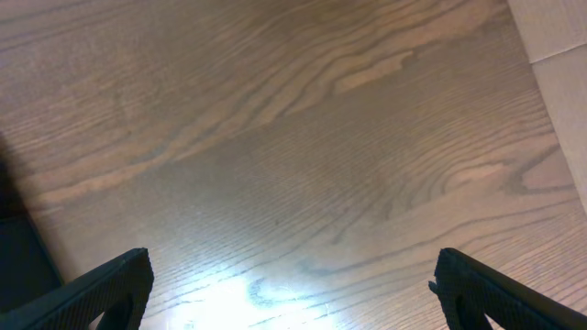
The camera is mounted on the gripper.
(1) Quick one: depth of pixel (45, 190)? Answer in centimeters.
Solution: approx. 35.6cm
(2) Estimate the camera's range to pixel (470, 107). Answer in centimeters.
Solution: approx. 40.2cm
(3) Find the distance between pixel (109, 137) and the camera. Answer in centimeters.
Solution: approx. 36.1cm
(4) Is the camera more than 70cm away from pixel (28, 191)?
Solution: no
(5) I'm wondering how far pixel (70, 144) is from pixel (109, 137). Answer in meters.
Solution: approx. 0.047m
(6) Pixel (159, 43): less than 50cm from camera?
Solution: yes
